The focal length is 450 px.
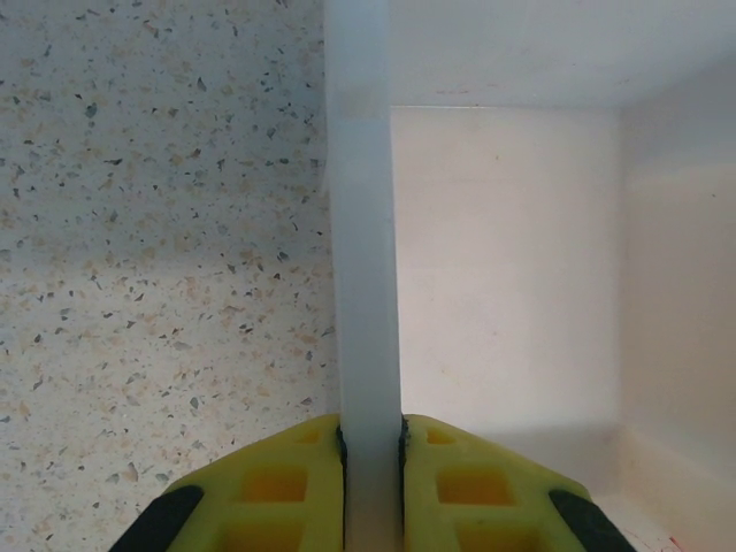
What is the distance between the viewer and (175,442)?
144 millimetres

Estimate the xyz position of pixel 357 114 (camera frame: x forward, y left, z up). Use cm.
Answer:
(7.2, 0.2, 2.6)

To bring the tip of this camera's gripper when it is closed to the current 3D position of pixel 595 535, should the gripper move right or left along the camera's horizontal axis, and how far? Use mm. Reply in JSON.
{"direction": "right", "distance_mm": 25}

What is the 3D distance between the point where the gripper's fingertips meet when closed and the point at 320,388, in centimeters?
6.2

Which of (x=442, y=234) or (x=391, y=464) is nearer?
(x=391, y=464)

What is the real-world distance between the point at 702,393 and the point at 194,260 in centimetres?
16.0

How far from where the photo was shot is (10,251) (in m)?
0.13

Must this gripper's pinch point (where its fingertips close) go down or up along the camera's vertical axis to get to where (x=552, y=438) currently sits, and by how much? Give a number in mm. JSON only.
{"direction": "down", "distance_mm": 26}

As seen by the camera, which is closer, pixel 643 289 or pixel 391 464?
pixel 391 464

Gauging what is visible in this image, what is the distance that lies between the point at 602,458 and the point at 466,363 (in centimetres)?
6.6

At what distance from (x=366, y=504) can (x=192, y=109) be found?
126 millimetres

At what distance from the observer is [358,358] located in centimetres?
7.5

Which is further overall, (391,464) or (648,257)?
(648,257)

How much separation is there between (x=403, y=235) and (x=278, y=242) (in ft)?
0.14

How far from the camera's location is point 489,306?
0.16 m

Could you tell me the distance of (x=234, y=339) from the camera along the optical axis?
14.6 centimetres

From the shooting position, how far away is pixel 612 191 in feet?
0.52

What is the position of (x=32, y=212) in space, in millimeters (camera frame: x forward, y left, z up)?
(134, 102, 19)

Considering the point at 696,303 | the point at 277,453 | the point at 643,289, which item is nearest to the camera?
the point at 277,453

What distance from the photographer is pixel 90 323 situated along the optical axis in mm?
138

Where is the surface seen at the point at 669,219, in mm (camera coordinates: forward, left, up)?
(139, -95, 18)

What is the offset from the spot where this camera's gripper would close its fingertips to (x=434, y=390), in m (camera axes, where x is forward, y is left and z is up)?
(0.063, -0.022, -0.006)

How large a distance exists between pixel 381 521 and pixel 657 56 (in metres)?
0.13

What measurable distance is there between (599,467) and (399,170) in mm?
133

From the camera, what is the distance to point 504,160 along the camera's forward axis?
15.6 cm

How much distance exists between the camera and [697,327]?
13.1cm

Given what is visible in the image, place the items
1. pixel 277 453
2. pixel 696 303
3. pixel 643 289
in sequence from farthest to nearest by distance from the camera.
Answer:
pixel 643 289 → pixel 696 303 → pixel 277 453
